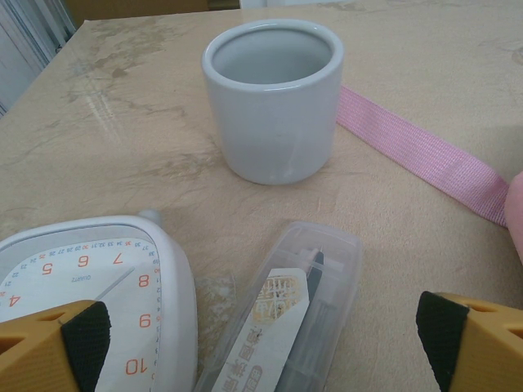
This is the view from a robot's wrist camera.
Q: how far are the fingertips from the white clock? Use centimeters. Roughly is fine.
7 cm

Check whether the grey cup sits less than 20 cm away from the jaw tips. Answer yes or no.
yes

